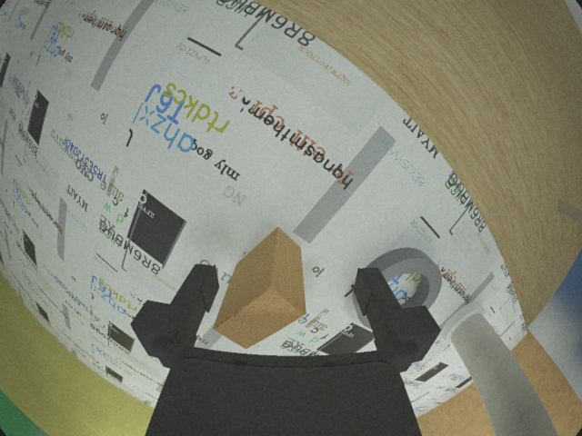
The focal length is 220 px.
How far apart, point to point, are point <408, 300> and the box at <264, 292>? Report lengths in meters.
0.222 m

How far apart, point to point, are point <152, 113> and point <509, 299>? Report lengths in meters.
0.657 m

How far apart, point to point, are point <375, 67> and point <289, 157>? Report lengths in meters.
1.033 m

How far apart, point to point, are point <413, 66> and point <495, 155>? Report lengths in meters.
0.810 m

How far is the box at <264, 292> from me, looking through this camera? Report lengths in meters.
0.131 m

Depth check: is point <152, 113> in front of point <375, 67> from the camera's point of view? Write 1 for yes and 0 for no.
1

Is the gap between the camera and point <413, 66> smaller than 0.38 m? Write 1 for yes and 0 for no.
0

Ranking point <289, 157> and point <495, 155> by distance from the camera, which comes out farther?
point <495, 155>

